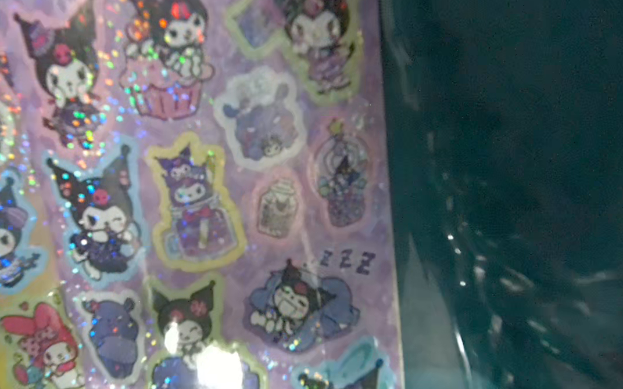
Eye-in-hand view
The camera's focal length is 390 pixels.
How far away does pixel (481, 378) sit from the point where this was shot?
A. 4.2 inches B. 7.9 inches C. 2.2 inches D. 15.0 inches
A.
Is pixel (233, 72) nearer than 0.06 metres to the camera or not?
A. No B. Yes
A.
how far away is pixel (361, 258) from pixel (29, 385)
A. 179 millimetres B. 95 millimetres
B.
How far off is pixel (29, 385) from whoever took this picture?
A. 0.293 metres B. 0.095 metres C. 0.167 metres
B.
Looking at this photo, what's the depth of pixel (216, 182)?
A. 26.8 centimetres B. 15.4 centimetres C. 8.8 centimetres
C.
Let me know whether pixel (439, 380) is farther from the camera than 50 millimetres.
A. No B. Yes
B.
